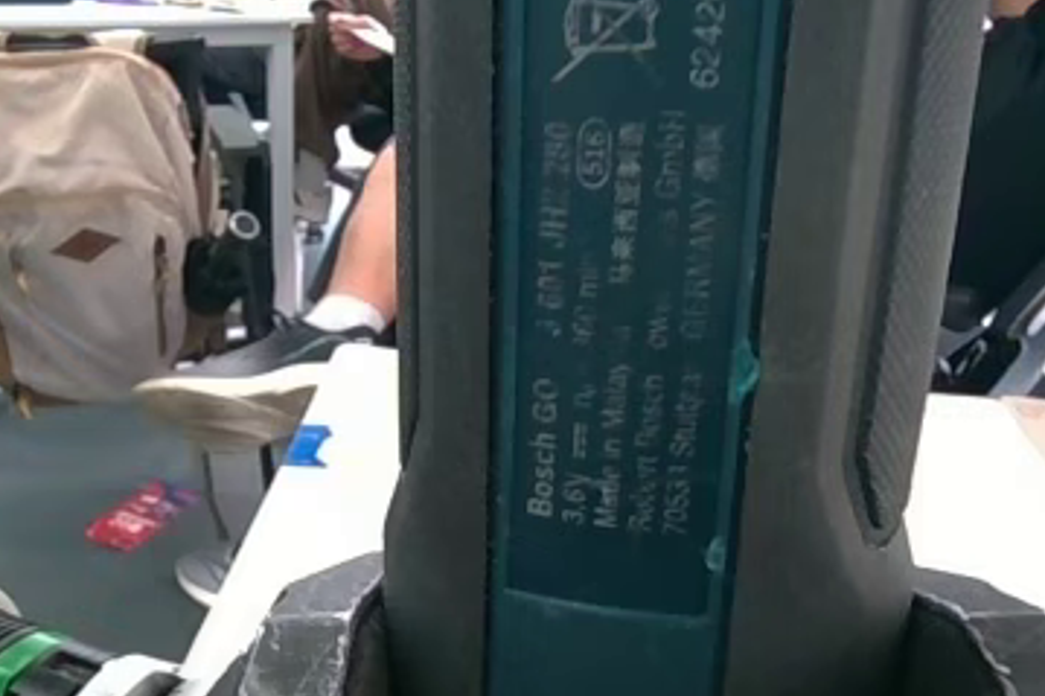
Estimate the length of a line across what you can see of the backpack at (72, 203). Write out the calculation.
True size ~ 40.6 cm
Edge pixels: (69, 401), (75, 37)
Apparent size = sqrt((75 - 69)**2 + (401 - 37)**2) = 364 px
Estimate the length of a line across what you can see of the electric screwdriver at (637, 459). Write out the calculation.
True size ~ 3.1 cm
Edge pixels: (405, 455), (908, 465)
Apparent size = sqrt((908 - 405)**2 + (465 - 455)**2) = 503 px
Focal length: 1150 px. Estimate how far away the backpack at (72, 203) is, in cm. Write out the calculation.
Distance = focal length * true size / apparent size = 1150 * 40.6 / 364 = 128.3 cm
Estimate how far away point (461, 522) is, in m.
0.07
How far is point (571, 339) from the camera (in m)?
0.07
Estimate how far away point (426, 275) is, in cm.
6.8
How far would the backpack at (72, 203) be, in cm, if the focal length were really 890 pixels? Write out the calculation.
Distance = focal length * true size / apparent size = 890 * 40.6 / 364 = 99.3 cm
